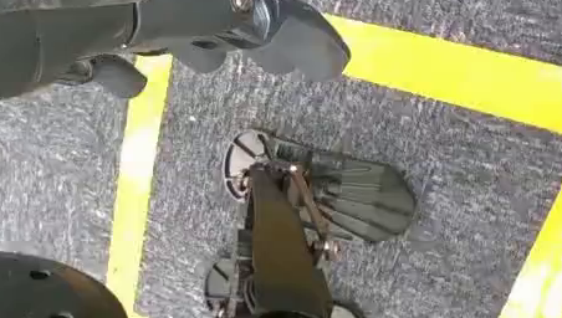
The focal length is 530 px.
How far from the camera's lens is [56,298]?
0.18 meters

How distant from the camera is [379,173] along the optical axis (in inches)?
23.60

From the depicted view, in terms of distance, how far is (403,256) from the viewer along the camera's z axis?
61.8cm

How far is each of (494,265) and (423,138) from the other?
0.502 ft

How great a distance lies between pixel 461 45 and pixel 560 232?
0.21 metres

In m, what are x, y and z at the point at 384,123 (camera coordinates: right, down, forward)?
(0.109, -0.037, 0.600)

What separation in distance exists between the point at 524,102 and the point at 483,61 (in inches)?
2.17

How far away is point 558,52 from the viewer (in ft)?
1.74

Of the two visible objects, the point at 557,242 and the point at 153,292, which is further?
the point at 153,292

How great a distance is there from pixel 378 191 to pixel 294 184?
9.6 centimetres

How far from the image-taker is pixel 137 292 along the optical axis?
0.80 meters

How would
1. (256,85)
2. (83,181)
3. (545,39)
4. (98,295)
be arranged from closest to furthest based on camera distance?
(98,295)
(545,39)
(256,85)
(83,181)

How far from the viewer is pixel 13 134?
83.8 cm

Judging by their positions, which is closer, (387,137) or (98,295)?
(98,295)

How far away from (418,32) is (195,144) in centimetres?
30.3

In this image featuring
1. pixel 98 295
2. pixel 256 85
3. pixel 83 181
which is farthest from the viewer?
pixel 83 181

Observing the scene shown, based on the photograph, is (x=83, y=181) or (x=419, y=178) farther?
(x=83, y=181)

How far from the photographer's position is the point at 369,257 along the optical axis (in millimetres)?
634

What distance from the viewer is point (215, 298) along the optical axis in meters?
0.73

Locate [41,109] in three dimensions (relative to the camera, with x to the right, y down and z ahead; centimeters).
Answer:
(-37.5, -7.8, 80.2)

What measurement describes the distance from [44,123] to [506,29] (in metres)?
0.64

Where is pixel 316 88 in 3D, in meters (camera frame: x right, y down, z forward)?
(0.038, -0.079, 0.624)

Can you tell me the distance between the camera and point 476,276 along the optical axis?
59.3 cm
